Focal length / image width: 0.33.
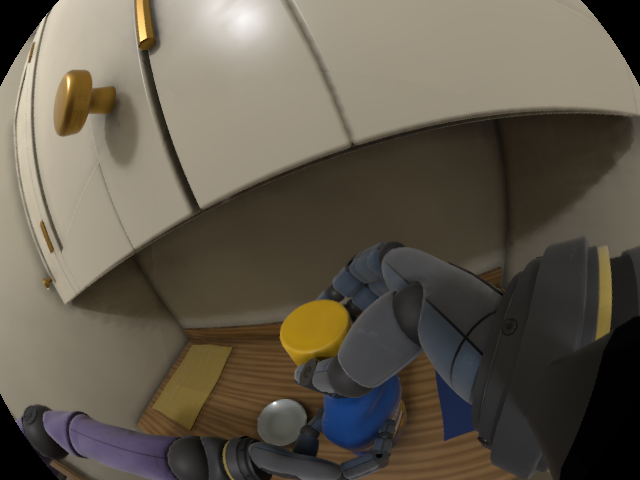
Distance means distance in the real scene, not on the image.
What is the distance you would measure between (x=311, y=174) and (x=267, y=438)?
0.513 metres

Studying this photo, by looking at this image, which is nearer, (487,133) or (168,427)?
(487,133)

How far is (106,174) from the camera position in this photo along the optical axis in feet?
0.225

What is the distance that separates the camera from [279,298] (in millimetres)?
513

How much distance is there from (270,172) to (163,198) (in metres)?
0.050

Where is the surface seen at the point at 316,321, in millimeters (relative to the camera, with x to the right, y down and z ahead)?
(-2, 53, 133)

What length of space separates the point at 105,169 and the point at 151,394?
794mm

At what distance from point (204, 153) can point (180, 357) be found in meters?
0.840

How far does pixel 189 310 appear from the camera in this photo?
0.609 meters

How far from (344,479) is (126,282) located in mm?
780

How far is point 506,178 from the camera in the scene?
1.006 ft

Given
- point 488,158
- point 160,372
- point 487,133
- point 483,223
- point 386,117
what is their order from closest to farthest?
point 386,117
point 487,133
point 488,158
point 483,223
point 160,372

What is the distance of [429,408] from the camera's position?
0.818 ft

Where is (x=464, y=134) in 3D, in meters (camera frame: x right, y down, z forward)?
(0.266, -0.194, 0.297)

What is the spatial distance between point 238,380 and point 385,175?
1.933 ft

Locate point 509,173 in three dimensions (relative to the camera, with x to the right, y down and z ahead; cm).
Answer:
(37.5, -13.2, 29.1)

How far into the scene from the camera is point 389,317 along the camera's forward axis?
0.065 m

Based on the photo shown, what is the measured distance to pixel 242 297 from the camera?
53.3 cm

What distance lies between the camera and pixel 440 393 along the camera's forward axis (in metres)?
0.264

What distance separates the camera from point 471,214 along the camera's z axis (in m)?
0.358

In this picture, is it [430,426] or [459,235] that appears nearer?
[430,426]

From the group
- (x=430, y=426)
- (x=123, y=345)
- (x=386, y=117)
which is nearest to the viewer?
(x=386, y=117)
